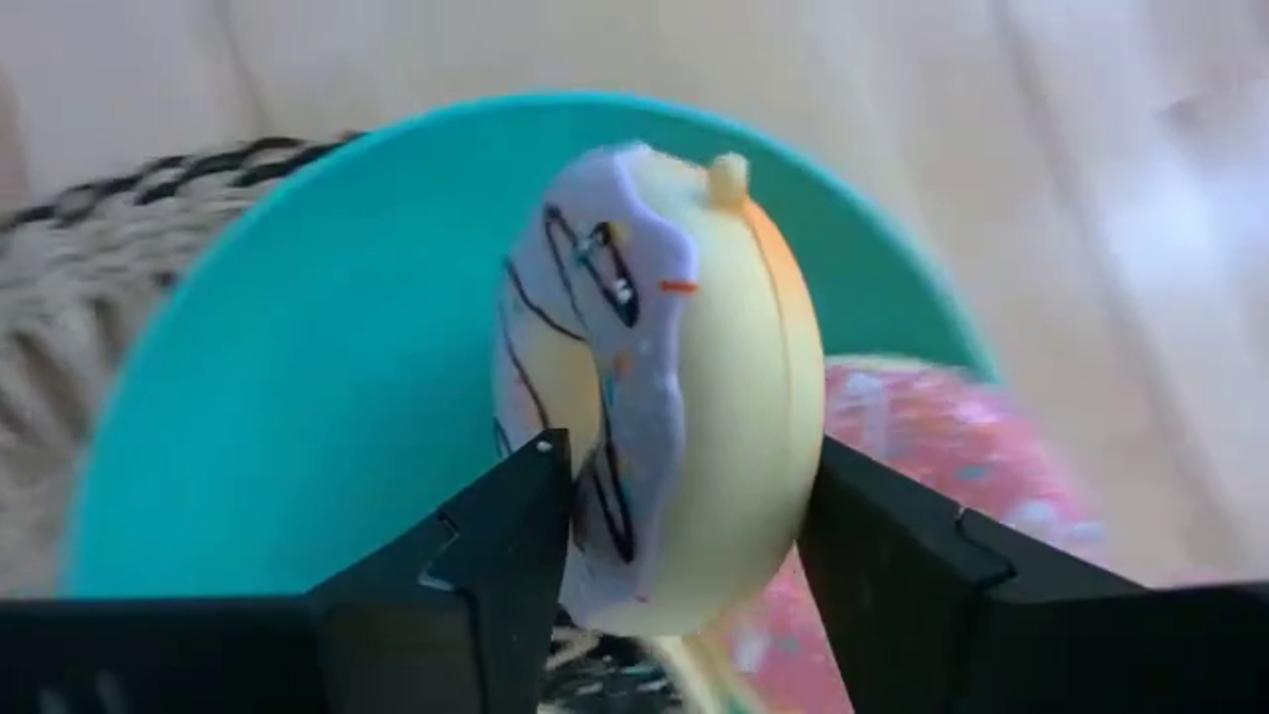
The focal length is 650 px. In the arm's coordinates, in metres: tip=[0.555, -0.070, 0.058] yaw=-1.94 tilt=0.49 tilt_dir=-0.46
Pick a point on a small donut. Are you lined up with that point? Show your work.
Small donut: pixel (659, 354)
Spot straight below the gripper: (693, 461)
Offset right in the picture: about -0.009 m
Offset up in the picture: about 0.015 m
Picture right, in the arm's axes = (cos(yaw), sin(yaw)) = (cos(-1.94), sin(-1.94)) = (-0.361, -0.933)
Picture up, in the arm's axes = (-sin(yaw), cos(yaw)) = (0.933, -0.361)
Move = offset right * picture right + offset up * picture up = -0.009 * (-0.361, -0.933) + 0.015 * (0.933, -0.361) = (0.017, 0.003) m
Target = tip + move = (0.555, -0.070) + (0.017, 0.003) = (0.572, -0.067) m
Length of the move = sqrt(0.017^2 + 0.003^2) = 0.017 m
Lined up (within 0.02 m)? 0.017 < 0.02, so yes
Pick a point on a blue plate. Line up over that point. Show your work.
Blue plate: pixel (292, 435)
Spot straight below the gripper: (693, 461)
Offset right in the picture: about -0.090 m
Offset up in the picture: about 0.004 m
Picture right, in the arm's axes = (cos(yaw), sin(yaw)) = (cos(-1.94), sin(-1.94)) = (-0.361, -0.933)
Picture up, in the arm's axes = (-sin(yaw), cos(yaw)) = (0.933, -0.361)
Move = offset right * picture right + offset up * picture up = -0.090 * (-0.361, -0.933) + 0.004 * (0.933, -0.361) = (0.036, 0.083) m
Target = tip + move = (0.555, -0.070) + (0.036, 0.083) = (0.591, 0.013) m
Length of the move = sqrt(0.036^2 + 0.083^2) = 0.090 m
Lined up to begin with (within 0.02 m)? 0.090 >= 0.02, so no
